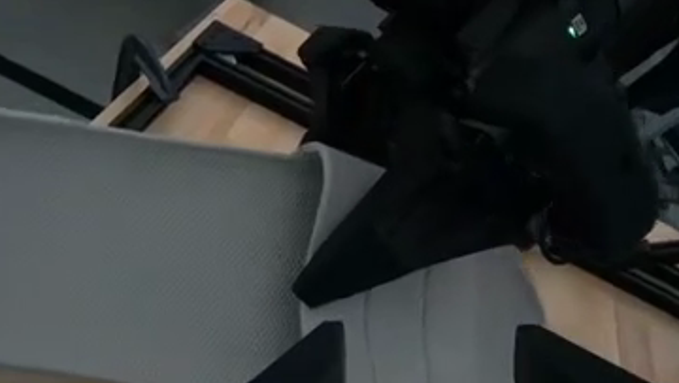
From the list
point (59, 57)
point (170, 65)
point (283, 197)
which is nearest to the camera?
point (283, 197)

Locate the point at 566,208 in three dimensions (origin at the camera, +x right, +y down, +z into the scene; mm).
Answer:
(70, 5, 184)

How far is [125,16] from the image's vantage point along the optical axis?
2.171 m

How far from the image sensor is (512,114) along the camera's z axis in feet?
0.559

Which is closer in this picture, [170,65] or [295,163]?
[295,163]

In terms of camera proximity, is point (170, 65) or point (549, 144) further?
point (170, 65)

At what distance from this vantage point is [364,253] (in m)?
0.199

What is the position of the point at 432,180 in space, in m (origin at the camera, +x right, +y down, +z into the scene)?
(0.030, -0.003, 0.197)

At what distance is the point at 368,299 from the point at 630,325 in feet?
1.845

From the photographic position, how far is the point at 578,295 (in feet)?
2.176

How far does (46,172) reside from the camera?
7.76 inches

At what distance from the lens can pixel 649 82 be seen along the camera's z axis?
2.167 m

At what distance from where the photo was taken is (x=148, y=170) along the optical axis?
0.206 m

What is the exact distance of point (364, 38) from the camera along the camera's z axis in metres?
0.281

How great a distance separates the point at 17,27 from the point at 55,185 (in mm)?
2013

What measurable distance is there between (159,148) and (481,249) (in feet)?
0.372

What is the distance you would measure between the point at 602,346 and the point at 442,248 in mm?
506

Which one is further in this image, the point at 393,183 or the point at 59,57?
the point at 59,57

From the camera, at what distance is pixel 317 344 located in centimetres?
9.4

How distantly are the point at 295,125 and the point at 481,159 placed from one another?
0.499 metres

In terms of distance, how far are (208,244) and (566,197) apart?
0.117m

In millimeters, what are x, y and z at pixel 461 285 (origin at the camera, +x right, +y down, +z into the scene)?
(44, 34, 217)

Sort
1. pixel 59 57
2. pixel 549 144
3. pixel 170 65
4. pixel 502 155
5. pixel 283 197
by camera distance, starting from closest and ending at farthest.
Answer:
pixel 549 144 → pixel 502 155 → pixel 283 197 → pixel 170 65 → pixel 59 57
